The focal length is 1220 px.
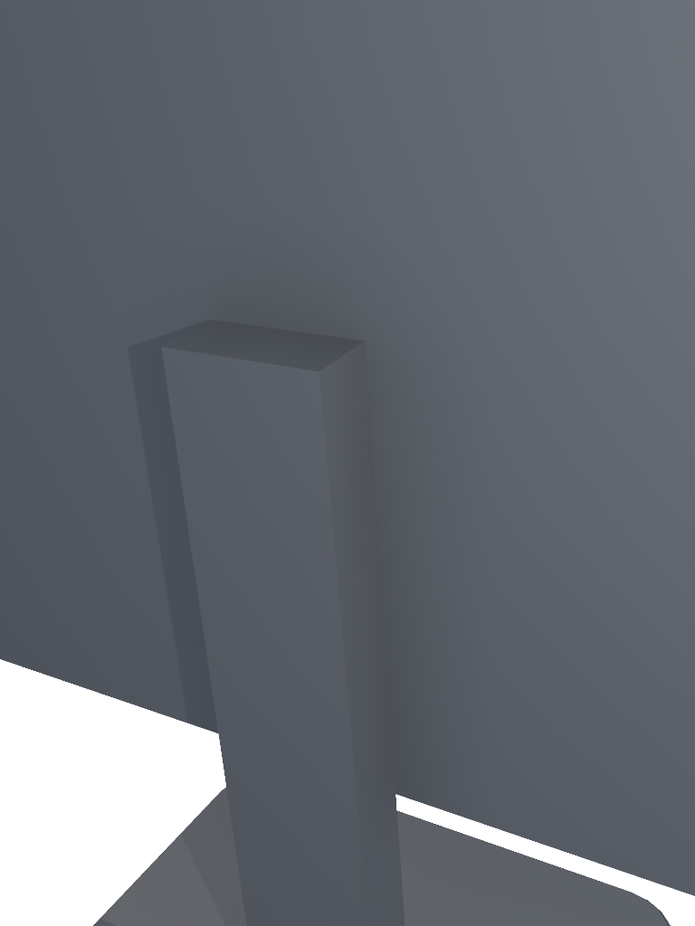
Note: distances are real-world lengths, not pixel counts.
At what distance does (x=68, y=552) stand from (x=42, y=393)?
6.6cm

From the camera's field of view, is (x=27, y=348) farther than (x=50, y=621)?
No

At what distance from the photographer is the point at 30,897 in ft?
1.793

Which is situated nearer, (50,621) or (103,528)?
(103,528)

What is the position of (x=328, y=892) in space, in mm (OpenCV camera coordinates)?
(-7, 151, 430)

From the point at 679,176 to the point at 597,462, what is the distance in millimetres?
81

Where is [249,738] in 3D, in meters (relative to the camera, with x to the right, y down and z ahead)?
(-0.033, 0.094, 0.417)

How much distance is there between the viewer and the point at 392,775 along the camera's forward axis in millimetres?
423

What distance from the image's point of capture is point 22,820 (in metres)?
0.592

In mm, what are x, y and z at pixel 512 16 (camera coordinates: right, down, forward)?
(40, -107, 294)

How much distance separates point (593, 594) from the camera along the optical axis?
1.154ft

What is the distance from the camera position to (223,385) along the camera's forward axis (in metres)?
0.355

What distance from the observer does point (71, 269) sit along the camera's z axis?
40.5 cm

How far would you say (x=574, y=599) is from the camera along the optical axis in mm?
356

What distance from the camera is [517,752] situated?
0.393 m

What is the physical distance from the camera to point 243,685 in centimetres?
40.7

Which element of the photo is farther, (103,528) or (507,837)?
(507,837)

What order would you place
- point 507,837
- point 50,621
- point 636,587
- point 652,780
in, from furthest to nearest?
1. point 507,837
2. point 50,621
3. point 652,780
4. point 636,587

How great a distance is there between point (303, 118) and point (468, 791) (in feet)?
0.739

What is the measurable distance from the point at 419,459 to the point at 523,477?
33mm

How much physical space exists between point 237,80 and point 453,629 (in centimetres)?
17.7

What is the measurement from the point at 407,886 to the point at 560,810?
0.153 m

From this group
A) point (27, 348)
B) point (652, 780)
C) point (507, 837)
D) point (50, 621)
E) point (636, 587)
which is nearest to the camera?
point (636, 587)
